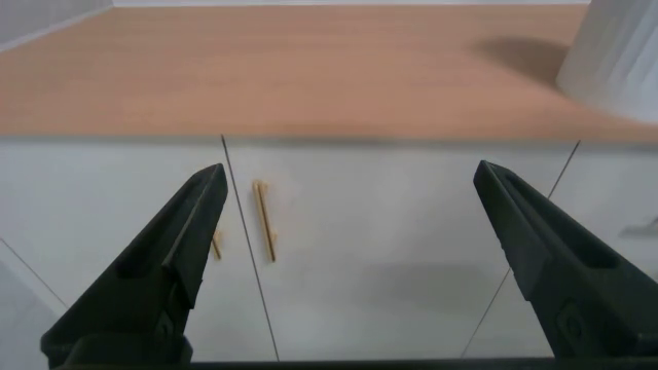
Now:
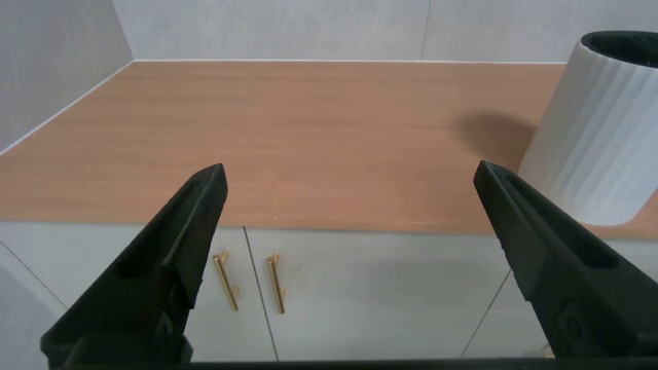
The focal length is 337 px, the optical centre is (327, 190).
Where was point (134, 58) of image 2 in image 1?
[113, 3]
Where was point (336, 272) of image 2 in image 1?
[338, 207]
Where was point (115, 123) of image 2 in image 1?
[82, 50]
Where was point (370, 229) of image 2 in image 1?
[379, 135]
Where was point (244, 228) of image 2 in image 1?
[222, 140]
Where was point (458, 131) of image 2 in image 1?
[478, 51]
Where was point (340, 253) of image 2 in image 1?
[342, 176]
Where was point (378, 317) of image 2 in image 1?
[387, 271]
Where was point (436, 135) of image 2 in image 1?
[453, 54]
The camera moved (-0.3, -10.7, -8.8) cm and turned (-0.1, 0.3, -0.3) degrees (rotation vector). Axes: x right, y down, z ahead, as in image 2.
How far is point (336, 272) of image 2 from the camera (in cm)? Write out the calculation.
Match in image 1: (338, 207)
Lens distortion: small
Corrected for the turn = (338, 207) rotated by (0.1, -0.3, 0.3) degrees = (336, 206)
Shift in y = 206 - 272 = -66 px
Pixels from centre = 206 - 190 = 16 px
Depth = (focal length * move down - pixels from centre * move ahead) / shift = (337 * (-10.7) - 16 * (-8.8)) / (-66) = (-3605.9 - (-140.8)) / (-66) = -3465.1 / (-66) = 52.5 cm
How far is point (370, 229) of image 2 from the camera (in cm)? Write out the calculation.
Match in image 1: (379, 135)
Lens distortion: small
Corrected for the turn = (379, 135) rotated by (0.1, -0.3, 0.3) degrees = (377, 135)
Shift in y = 135 - 229 = -94 px
Pixels from centre = 135 - 190 = -55 px
Depth = (focal length * move down - pixels from centre * move ahead) / shift = (337 * (-10.7) - (-55) * (-8.8)) / (-94) = (-3605.9 - 484) / (-94) = -4089.9 / (-94) = 43.5 cm
